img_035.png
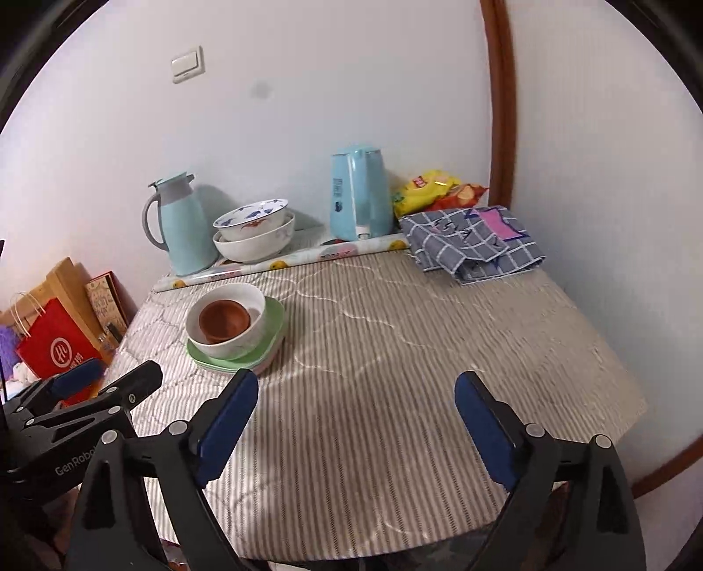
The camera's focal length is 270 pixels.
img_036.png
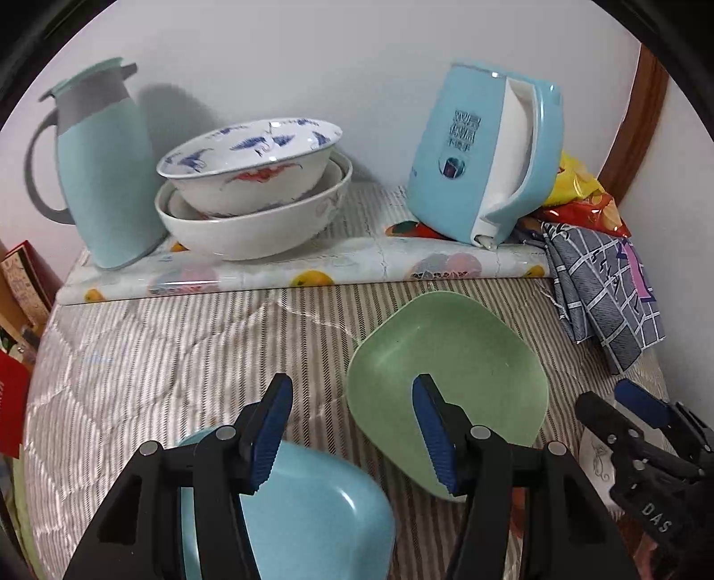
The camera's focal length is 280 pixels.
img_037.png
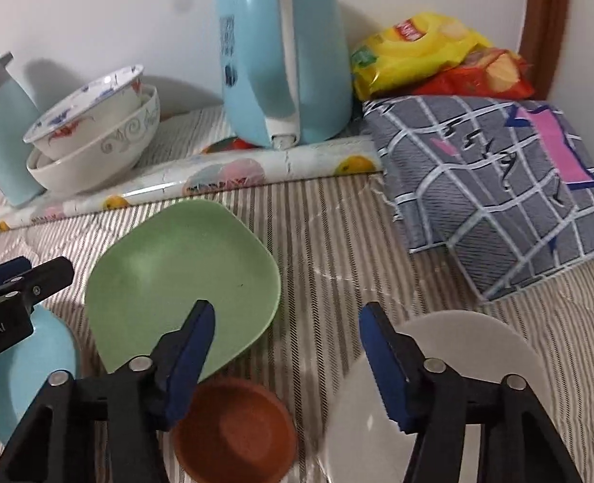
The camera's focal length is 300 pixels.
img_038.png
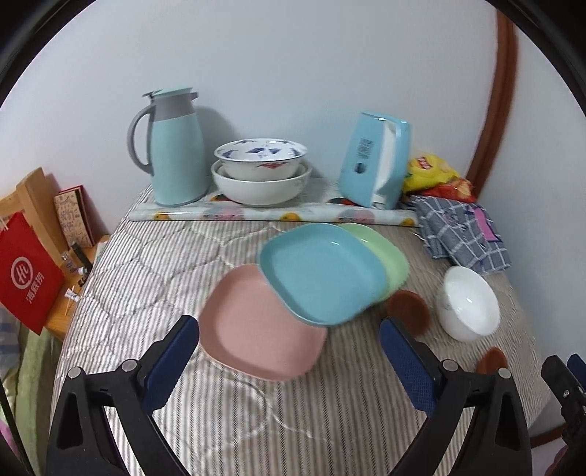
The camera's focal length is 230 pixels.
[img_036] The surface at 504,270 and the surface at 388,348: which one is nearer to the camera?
The surface at 388,348 sits closer.
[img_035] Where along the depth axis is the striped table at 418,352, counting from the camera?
It's roughly 35.2 cm from the lens.
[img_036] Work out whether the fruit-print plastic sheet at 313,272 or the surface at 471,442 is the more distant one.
The fruit-print plastic sheet at 313,272 sits farther back.
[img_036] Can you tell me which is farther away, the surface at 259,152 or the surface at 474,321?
I'd go with the surface at 259,152.
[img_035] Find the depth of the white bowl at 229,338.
Around 32.3 cm.
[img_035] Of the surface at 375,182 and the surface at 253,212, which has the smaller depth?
The surface at 375,182 is nearer.
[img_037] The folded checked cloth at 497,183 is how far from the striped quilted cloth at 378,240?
Roughly 11.9 cm.
